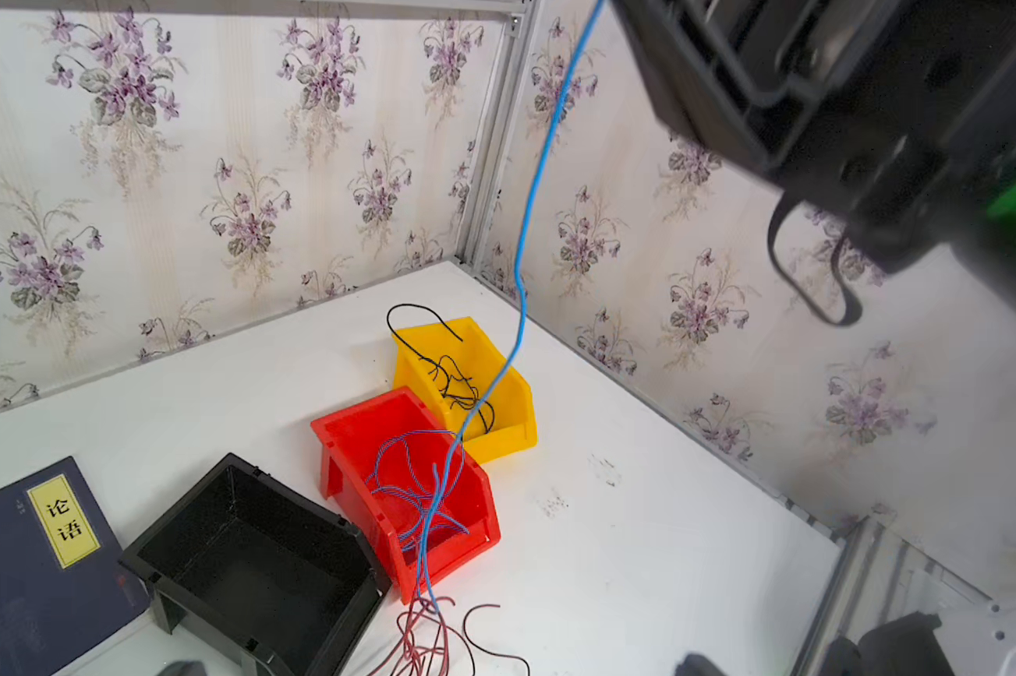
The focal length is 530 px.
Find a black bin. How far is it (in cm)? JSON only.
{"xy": [255, 568], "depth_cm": 48.3}
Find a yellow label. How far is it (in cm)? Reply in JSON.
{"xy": [72, 538], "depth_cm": 46.2}
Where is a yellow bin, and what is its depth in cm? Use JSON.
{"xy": [442, 357], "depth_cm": 69.3}
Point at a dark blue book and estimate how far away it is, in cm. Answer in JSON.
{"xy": [26, 587], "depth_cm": 42.8}
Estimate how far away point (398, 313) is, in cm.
81.7
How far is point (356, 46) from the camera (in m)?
0.66
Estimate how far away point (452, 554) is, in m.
0.49
